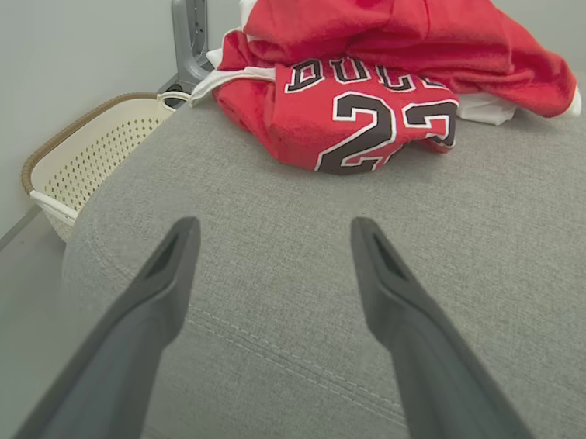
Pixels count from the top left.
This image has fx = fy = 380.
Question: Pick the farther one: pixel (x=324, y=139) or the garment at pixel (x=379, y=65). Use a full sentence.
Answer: As for pixel (x=324, y=139) and the garment at pixel (x=379, y=65), the farther away is the garment at pixel (x=379, y=65).

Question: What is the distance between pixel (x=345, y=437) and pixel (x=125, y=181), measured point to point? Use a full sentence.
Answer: The actual distance between pixel (x=345, y=437) and pixel (x=125, y=181) is close to 22.5 centimetres.

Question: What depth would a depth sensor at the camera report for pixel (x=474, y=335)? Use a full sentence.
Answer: The distance between the lens and pixel (x=474, y=335) is 22.1 centimetres.

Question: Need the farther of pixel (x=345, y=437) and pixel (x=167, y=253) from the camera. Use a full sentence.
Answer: In this photo, of pixel (x=345, y=437) and pixel (x=167, y=253), the more distant one is pixel (x=345, y=437).

